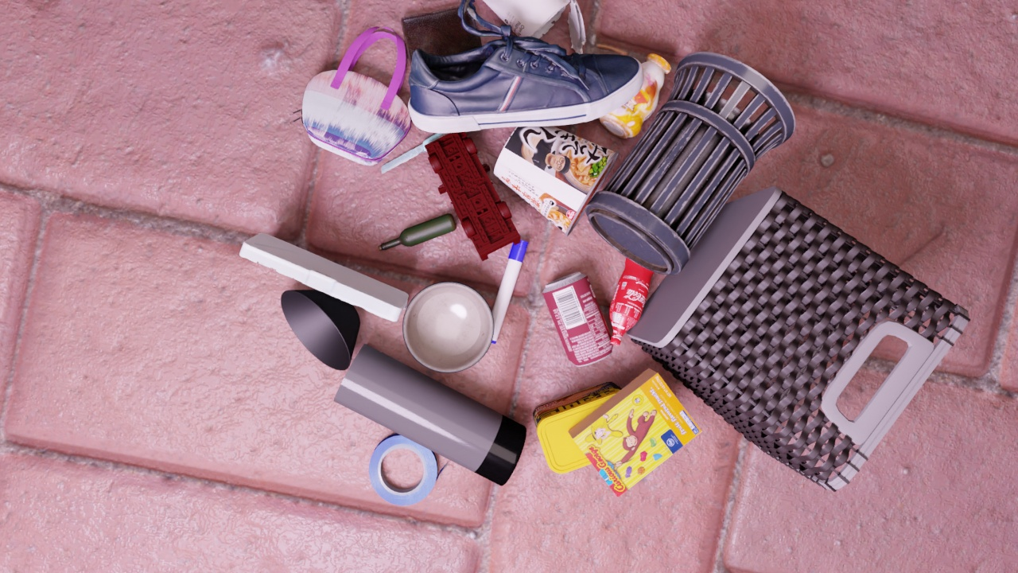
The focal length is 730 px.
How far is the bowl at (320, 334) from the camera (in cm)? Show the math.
Edges: (323, 293), (323, 363)
Actual size ≈ 8.9 cm
Size in the image = 363 - 293 = 70 px
Distance = focal length * actual size / size in the image = 730 * 8.9 / 70 = 92.8 cm
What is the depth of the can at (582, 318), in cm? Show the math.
Edges: (562, 278), (595, 362)
Actual size ≈ 11.8 cm
Size in the image = sqrt((595 - 562)^2 + (362 - 278)^2) = 90 px
Distance = focal length * actual size / size in the image = 730 * 11.8 / 90 = 95.7 cm
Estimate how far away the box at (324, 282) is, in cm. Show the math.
Edges: (244, 242), (403, 309)
Actual size ≈ 21.3 cm
Size in the image = sqrt((403 - 244)^2 + (309 - 242)^2) = 173 px
Distance = focal length * actual size / size in the image = 730 * 21.3 / 173 = 89.9 cm
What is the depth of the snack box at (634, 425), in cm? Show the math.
Edges: (592, 464), (677, 398)
Actual size ≈ 12.9 cm
Size in the image = sqrt((677 - 592)^2 + (464 - 398)^2) = 108 px
Distance = focal length * actual size / size in the image = 730 * 12.9 / 108 = 87.2 cm
